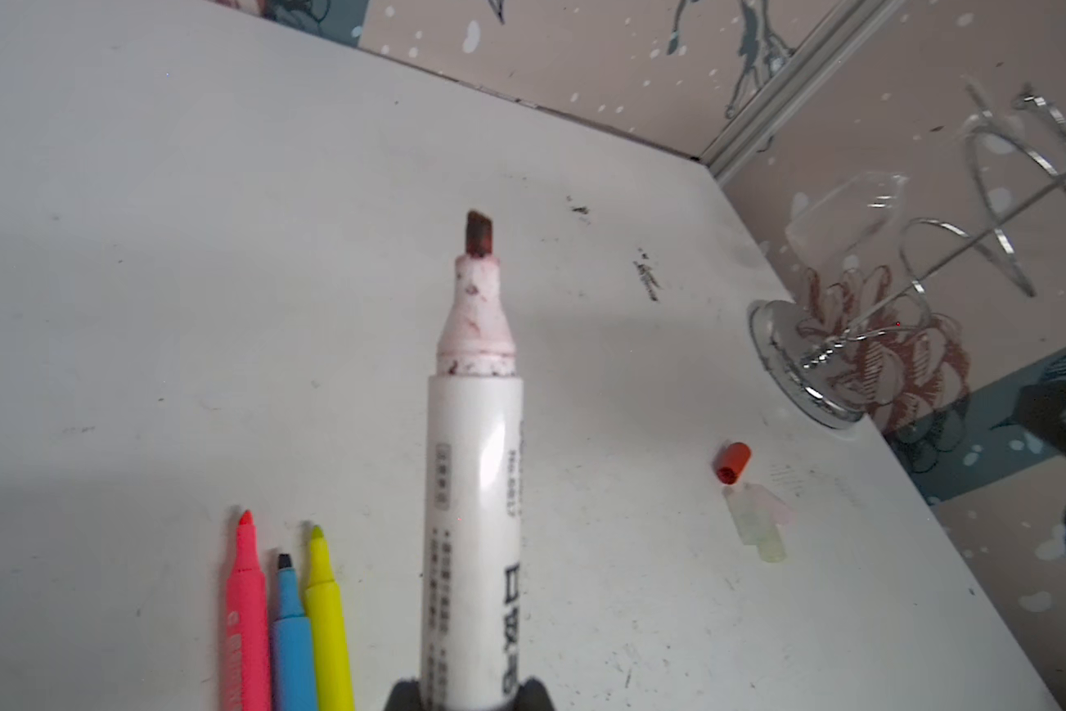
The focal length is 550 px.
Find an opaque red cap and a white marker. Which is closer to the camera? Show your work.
Opaque red cap: at (732, 460), depth ≈ 43.3 cm
White marker: at (476, 389), depth ≈ 8.4 cm
Comparison: 8.4 < 43.3
Closer to the camera: white marker
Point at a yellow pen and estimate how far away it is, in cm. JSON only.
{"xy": [323, 596], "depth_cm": 23.1}
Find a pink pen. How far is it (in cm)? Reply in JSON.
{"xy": [247, 641], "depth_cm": 20.9}
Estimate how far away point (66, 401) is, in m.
0.23
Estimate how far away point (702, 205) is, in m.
0.69
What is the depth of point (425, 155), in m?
0.45
